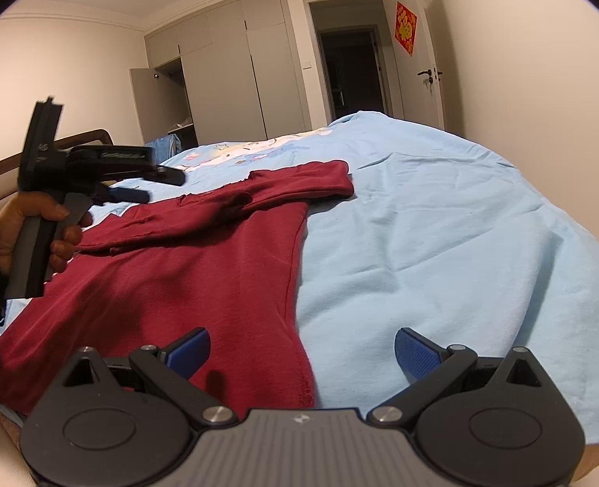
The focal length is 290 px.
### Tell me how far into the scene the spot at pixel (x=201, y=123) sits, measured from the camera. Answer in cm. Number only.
299.9

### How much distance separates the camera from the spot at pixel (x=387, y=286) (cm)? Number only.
21.4

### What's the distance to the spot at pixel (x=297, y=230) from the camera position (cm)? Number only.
30.1

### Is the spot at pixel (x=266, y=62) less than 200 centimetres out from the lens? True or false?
False.

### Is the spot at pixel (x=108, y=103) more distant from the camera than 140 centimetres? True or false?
True.

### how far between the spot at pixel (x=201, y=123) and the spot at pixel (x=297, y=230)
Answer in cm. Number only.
323.2

